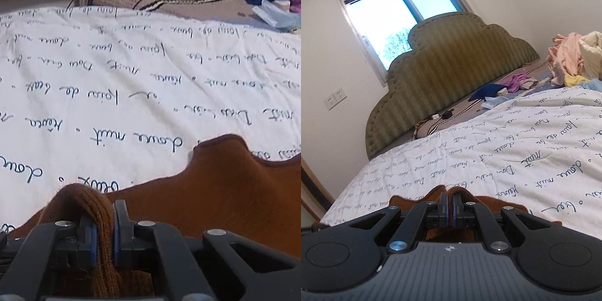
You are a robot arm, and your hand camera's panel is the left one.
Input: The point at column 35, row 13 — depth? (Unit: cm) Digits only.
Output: 54.5
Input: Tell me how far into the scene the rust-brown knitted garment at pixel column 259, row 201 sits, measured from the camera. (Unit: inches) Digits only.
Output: 10.8
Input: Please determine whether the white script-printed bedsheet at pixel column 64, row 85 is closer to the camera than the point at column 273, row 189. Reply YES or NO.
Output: NO.
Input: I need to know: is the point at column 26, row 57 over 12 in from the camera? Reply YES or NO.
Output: YES.
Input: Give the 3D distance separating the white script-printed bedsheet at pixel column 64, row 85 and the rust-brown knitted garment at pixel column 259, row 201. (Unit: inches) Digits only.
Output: 10.4
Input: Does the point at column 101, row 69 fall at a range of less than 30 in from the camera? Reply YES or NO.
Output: YES.
